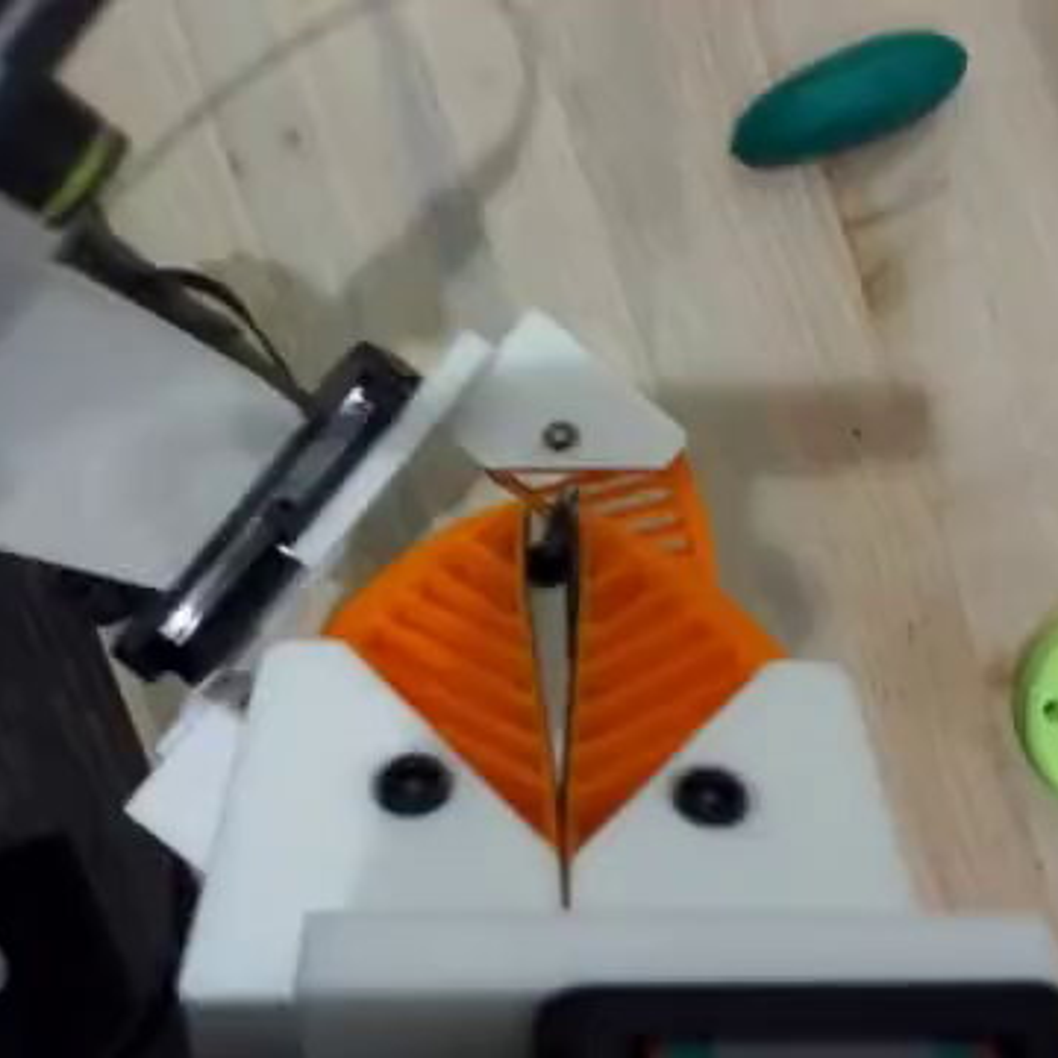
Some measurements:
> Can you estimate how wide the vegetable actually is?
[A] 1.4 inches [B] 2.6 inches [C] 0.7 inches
A
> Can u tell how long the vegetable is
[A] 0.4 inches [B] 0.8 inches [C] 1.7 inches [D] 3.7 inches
D
